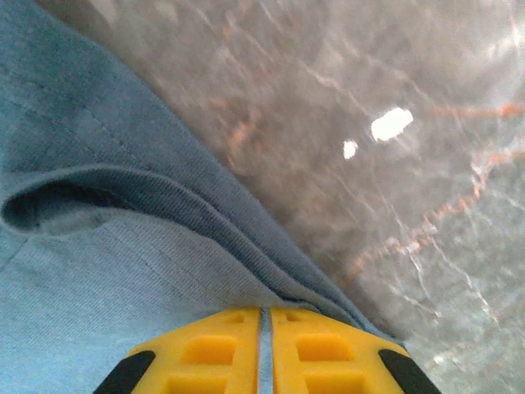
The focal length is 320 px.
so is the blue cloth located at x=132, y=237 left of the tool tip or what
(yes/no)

Yes

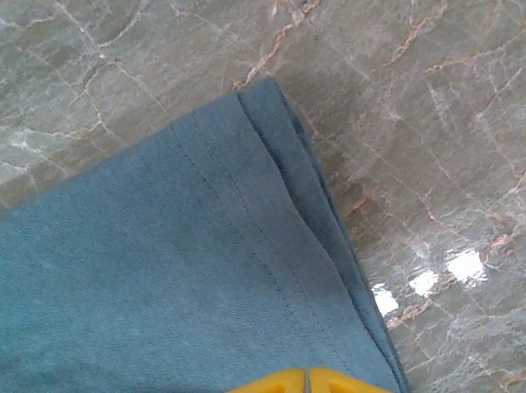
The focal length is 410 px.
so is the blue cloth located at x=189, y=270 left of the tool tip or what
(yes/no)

Yes

